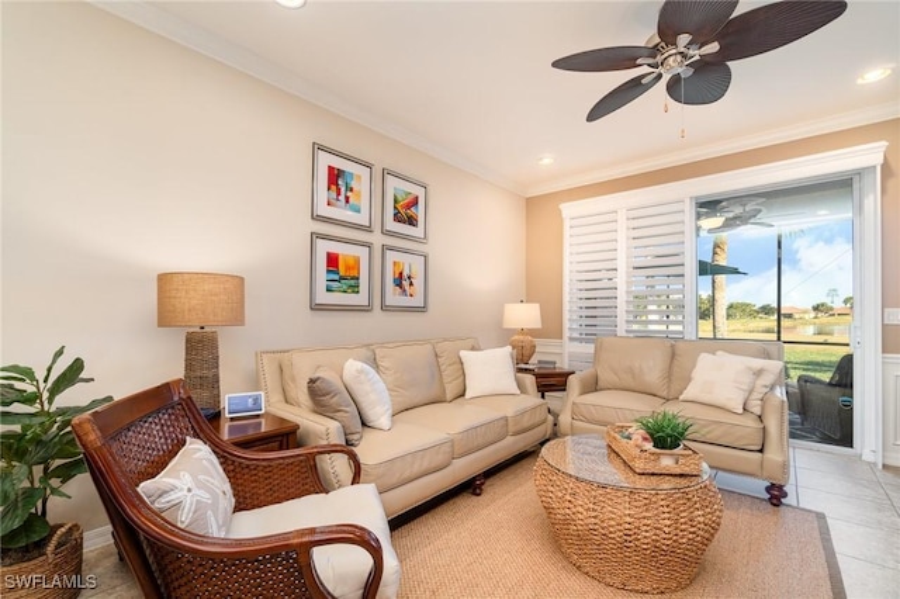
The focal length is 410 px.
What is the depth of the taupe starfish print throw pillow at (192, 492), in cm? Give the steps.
Edge pixels: (164, 468), (228, 532)
Physical size ≈ 26.4 cm
Size in pixels = √((228 − 164)² + (532 − 468)²) = 91 px
Distance = focal length × physical size / size in pixels = 410 × 26.4 / 91 = 118.9 cm
